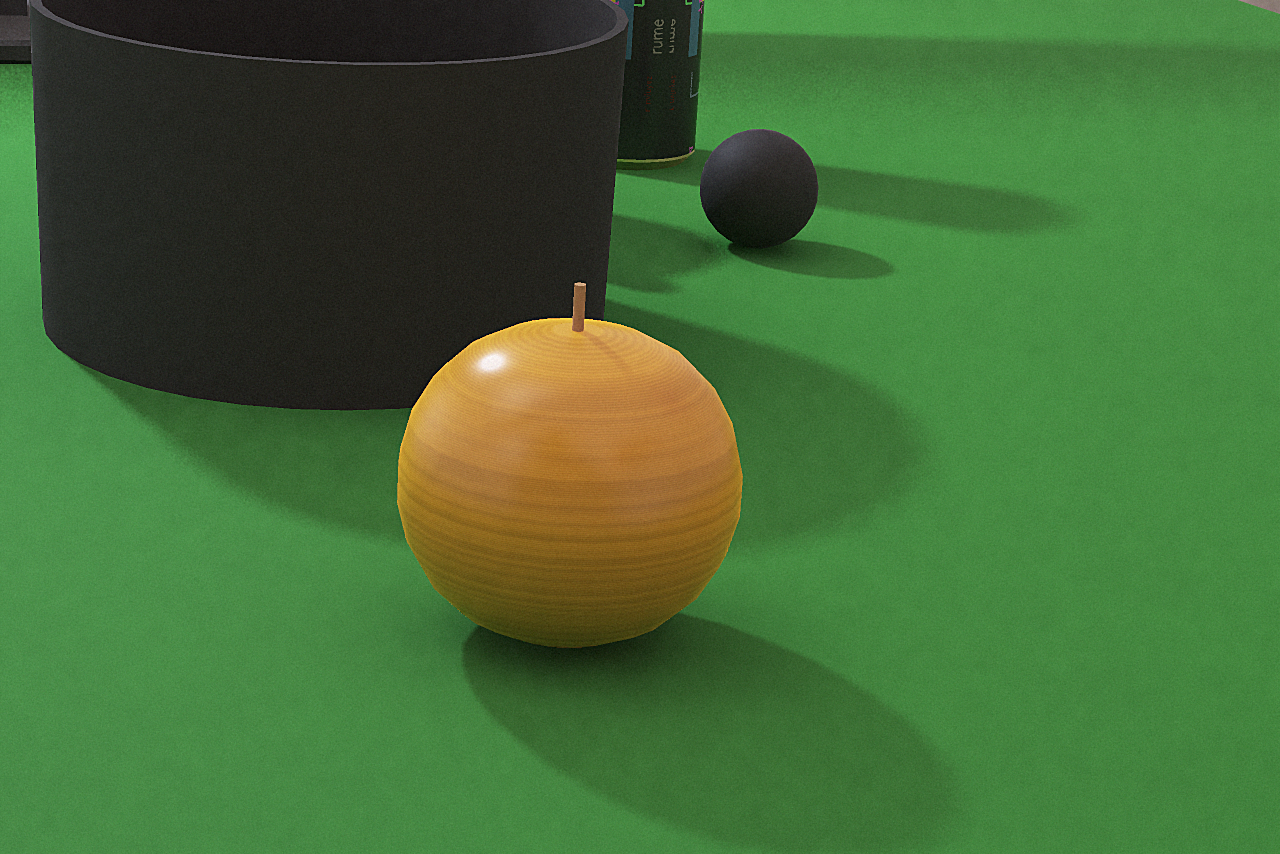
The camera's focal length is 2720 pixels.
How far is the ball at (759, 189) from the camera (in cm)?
89.9
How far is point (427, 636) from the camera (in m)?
0.595
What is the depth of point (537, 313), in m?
0.755
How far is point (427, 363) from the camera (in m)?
0.737
